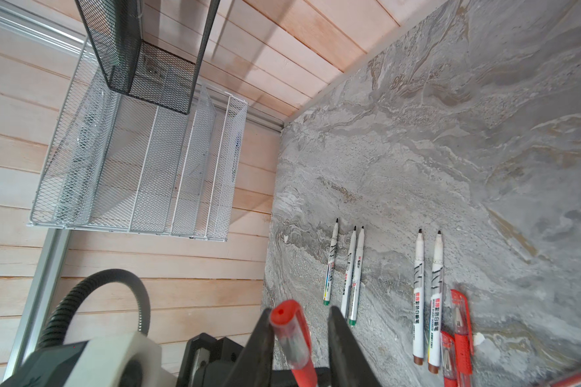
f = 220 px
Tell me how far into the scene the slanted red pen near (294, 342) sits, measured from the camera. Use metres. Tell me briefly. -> Close to 0.07 m.
